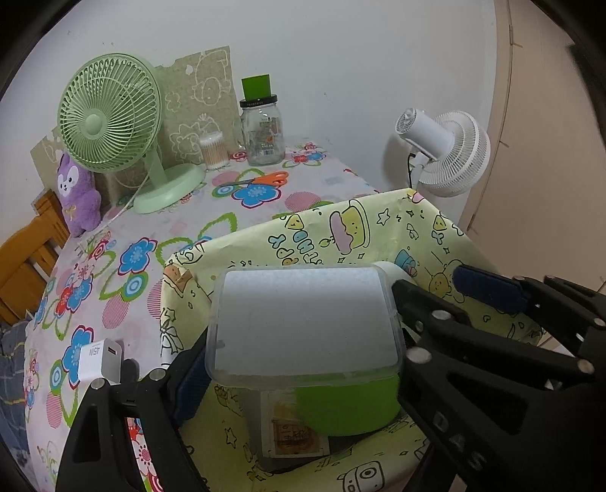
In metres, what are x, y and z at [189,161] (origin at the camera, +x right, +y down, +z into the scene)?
(-0.286, -0.255, 0.482)

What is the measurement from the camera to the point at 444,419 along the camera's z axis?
0.039 meters

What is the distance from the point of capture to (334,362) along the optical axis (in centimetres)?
8.4

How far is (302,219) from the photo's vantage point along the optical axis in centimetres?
15.1

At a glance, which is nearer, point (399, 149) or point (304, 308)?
point (304, 308)

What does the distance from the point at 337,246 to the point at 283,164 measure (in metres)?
0.324

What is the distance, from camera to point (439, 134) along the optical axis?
1.545 ft

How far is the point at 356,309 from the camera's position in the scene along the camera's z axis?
9.7 cm

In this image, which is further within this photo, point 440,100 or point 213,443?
point 440,100

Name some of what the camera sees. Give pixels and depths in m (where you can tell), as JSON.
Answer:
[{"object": "cotton swab tub", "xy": [213, 150], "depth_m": 0.421}, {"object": "green bowl", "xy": [349, 408], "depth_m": 0.115}, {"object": "green fan", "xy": [113, 125]}, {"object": "white charger", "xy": [100, 358]}, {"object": "yellow cartoon-print box", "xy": [341, 231], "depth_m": 0.166}, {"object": "glass jar", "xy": [263, 132]}]

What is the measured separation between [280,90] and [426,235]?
1.672 feet

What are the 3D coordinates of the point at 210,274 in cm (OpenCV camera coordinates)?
(-6.4, 0.7, 14.9)

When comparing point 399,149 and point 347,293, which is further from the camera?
point 399,149

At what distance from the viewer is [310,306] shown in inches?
3.83

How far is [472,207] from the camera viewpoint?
96.0 cm

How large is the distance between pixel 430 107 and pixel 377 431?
89.3cm

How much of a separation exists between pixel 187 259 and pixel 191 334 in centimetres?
4.7

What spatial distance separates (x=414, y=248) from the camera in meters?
0.178
